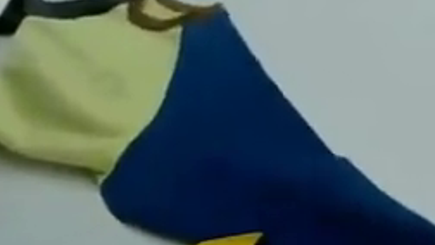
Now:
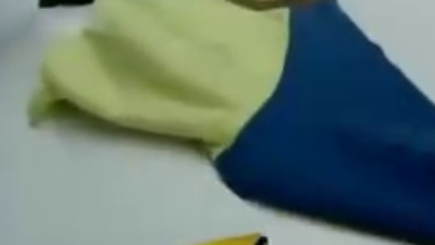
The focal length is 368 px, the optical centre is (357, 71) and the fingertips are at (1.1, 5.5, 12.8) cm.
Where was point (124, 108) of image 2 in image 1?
[32, 140]
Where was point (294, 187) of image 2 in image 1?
[166, 213]
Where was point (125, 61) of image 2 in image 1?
[33, 94]
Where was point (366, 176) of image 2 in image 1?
[227, 200]
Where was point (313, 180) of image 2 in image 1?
[179, 205]
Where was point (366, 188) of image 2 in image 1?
[226, 213]
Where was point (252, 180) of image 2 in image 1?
[131, 206]
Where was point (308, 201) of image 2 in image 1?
[178, 226]
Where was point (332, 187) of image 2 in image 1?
[195, 212]
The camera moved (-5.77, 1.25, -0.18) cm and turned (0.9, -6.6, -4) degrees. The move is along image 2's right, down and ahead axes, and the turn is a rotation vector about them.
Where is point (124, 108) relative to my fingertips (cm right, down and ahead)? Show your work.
In image 1: (32, 140)
Lens distortion: too large to triangulate
Depth ≈ 21.2 cm
Right of the camera ≈ -15.8 cm
Down from the camera ≈ 2.5 cm
Offset = (right, down, depth) − fingertips = (-15.8, 2.5, 21.2) − (1.1, 5.5, 12.8) = (-16.9, -3.0, 8.4) cm
Between the fingers? no
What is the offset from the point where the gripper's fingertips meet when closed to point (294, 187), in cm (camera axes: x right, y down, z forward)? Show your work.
In image 1: (166, 213)
Lens distortion: too large to triangulate
Depth ≈ 17.6 cm
Right of the camera ≈ -3.2 cm
Down from the camera ≈ 5.8 cm
Offset = (right, down, depth) − fingertips = (-3.2, 5.8, 17.6) − (1.1, 5.5, 12.8) = (-4.3, 0.3, 4.8) cm
Between the fingers? no
